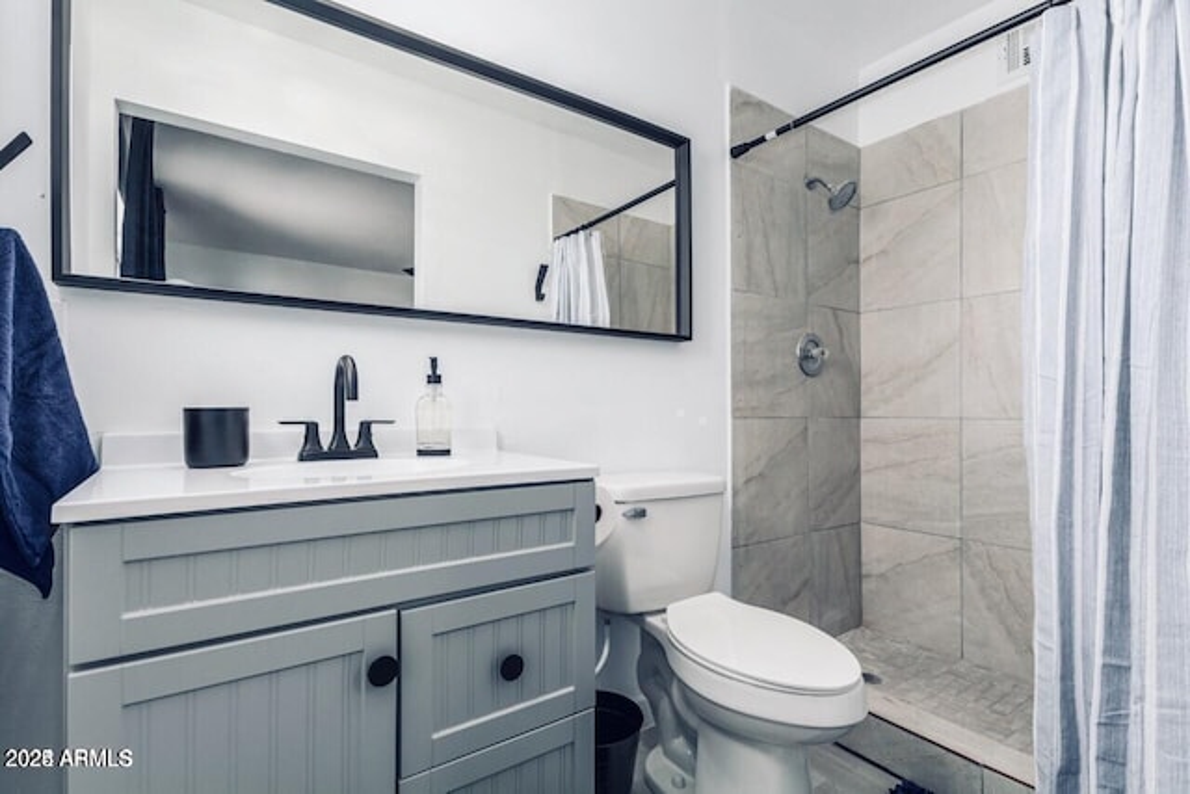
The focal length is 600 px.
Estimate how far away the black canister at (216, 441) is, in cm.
110.3
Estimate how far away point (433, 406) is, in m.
1.382
